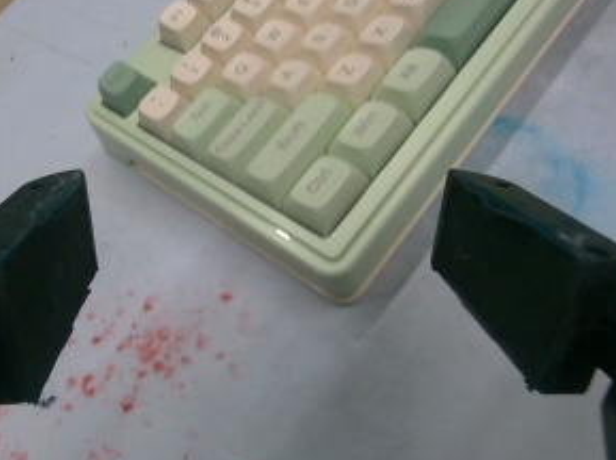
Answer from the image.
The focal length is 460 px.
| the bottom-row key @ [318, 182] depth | 13.8 cm |
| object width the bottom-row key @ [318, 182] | 1.7 cm |
